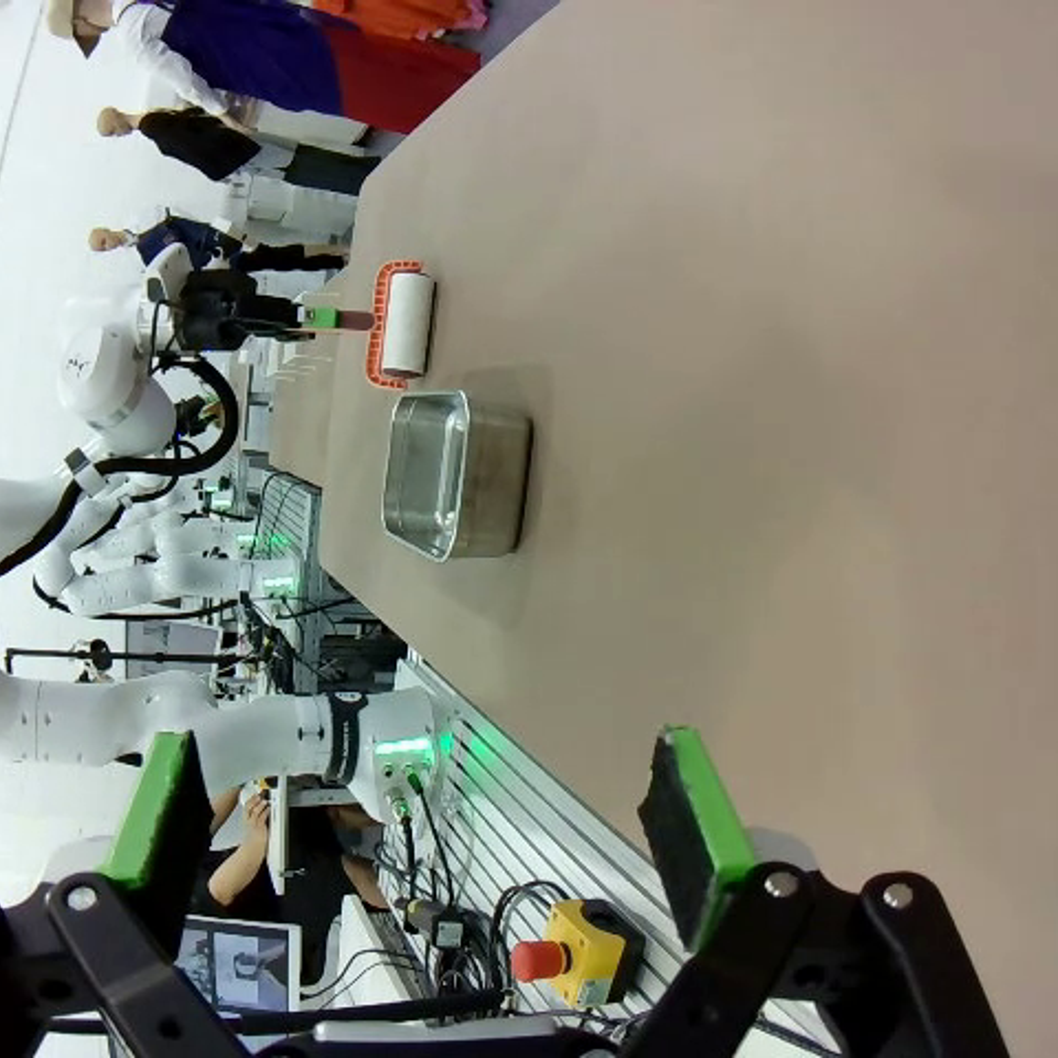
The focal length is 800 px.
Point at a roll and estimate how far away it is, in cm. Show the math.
Pixel: (408, 287)
Endpoints: (401, 378), (413, 273)
Apparent size = sqrt((413 - 401)**2 + (378 - 273)**2) = 106 px
Actual size ~ 10.9 cm
Distance = focal length * actual size / apparent size = 800 * 10.9 / 106 = 82.3 cm
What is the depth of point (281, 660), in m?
2.31
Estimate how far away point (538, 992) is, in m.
0.77
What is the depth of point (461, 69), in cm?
235.6
